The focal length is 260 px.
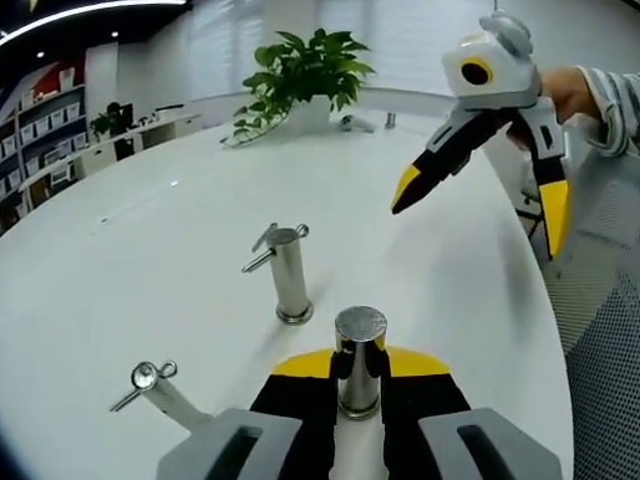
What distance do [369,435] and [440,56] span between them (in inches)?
99.55

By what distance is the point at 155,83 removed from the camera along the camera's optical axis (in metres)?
3.431

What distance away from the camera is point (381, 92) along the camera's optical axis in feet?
6.914

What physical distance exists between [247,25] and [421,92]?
2269mm

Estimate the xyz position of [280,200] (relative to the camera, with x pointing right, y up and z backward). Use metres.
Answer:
(-0.053, 0.052, -0.352)

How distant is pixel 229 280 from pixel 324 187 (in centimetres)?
22.5

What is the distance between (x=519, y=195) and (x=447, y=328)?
253.2 cm

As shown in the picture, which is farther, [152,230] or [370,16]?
[370,16]

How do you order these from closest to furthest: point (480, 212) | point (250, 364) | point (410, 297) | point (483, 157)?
point (250, 364) < point (410, 297) < point (480, 212) < point (483, 157)

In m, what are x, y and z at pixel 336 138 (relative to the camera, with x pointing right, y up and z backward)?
(0.044, 0.296, -0.731)

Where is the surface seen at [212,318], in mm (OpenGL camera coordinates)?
(-82, -58, -180)

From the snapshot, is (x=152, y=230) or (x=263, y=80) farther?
(x=263, y=80)

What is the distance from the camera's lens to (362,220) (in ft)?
0.981

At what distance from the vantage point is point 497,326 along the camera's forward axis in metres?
0.157

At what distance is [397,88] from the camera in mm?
2027

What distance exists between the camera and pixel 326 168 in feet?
1.542

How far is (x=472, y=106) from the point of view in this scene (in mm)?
185

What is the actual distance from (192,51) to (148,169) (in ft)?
12.328

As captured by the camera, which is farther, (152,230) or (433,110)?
(433,110)

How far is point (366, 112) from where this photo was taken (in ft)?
4.714

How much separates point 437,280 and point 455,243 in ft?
0.236

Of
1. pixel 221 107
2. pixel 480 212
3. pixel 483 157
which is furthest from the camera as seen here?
pixel 221 107

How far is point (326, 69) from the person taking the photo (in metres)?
0.654
